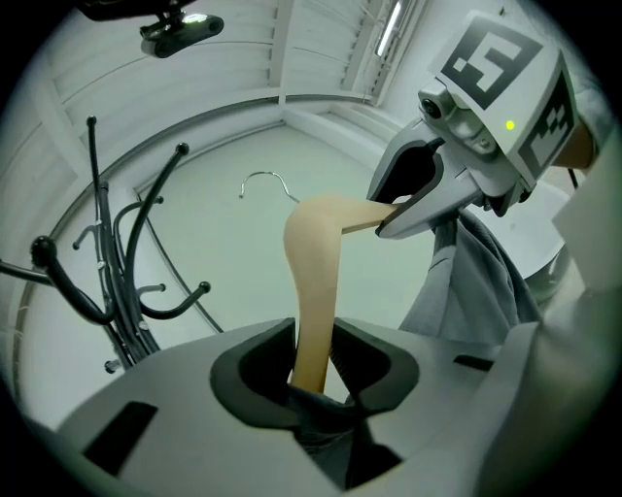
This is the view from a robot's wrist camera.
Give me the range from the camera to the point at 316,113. ~63.4 inches
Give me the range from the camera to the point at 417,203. ~4.2 inches
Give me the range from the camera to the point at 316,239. ~4.3 inches
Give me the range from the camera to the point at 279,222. ~30.8 inches
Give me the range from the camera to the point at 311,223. ~4.5 inches
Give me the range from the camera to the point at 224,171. ~34.4 inches
